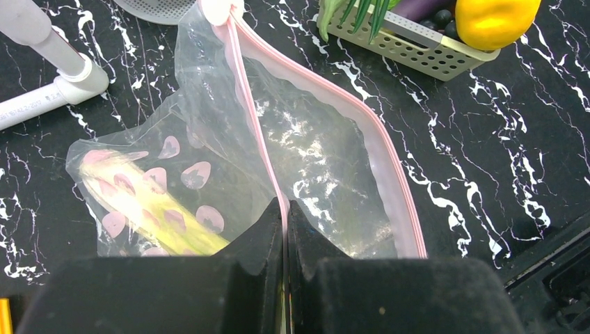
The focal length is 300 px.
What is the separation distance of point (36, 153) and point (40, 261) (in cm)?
12.3

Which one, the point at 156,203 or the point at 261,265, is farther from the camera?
the point at 156,203

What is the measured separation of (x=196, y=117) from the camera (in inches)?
14.27

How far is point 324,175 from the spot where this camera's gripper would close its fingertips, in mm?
225

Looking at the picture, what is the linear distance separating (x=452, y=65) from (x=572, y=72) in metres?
0.213

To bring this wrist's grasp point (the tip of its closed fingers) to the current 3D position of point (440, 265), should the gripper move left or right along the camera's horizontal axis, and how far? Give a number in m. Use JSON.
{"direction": "right", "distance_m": 0.019}

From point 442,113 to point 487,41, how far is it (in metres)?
0.111

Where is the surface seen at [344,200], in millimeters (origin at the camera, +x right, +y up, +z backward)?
(67, -36, -366)

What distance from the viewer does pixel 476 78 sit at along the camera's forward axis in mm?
408

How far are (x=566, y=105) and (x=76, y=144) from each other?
64.1cm

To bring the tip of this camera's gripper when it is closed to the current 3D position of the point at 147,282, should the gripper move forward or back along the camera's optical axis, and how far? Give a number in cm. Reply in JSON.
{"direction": "back", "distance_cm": 11.8}

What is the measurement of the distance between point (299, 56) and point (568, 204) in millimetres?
404

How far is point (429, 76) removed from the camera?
0.402 m

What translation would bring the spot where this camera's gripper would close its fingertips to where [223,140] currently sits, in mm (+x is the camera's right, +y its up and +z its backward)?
(-77, 53, -213)

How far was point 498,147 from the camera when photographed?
39.5cm

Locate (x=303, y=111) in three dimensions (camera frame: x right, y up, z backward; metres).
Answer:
(0.017, 0.073, -0.376)

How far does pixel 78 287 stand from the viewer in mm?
31

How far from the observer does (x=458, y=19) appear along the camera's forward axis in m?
0.307

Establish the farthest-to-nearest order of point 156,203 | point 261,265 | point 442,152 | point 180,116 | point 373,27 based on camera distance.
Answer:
1. point 442,152
2. point 180,116
3. point 156,203
4. point 373,27
5. point 261,265

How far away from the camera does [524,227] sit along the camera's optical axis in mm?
382

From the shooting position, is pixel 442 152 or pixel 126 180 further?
pixel 442 152

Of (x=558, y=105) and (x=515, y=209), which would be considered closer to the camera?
(x=515, y=209)

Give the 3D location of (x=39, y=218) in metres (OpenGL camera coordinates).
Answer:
(-0.280, -0.054, -0.333)

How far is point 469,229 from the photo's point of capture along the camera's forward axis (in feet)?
1.230

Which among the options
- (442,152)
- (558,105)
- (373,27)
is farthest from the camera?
(558,105)

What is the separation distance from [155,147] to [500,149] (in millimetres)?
440

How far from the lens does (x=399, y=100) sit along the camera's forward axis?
15.46 inches
